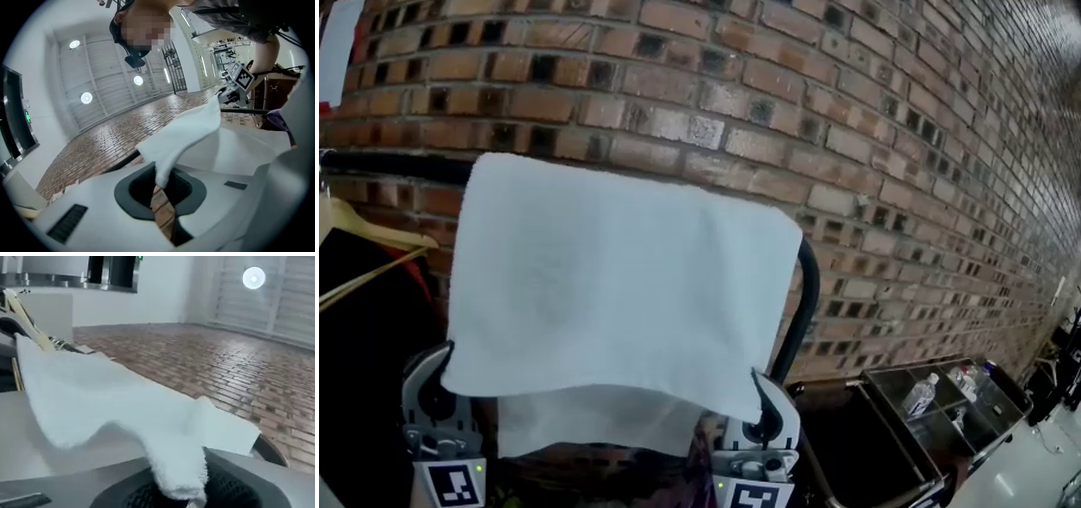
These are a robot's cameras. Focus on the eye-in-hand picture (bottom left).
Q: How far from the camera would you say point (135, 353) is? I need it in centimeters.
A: 123.8 cm
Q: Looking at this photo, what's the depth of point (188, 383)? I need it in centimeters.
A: 84.8 cm
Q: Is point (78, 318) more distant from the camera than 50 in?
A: yes
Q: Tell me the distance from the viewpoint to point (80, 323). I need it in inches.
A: 87.2 in
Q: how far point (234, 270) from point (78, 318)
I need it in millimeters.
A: 3852 mm
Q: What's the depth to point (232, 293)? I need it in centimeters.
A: 360.2 cm
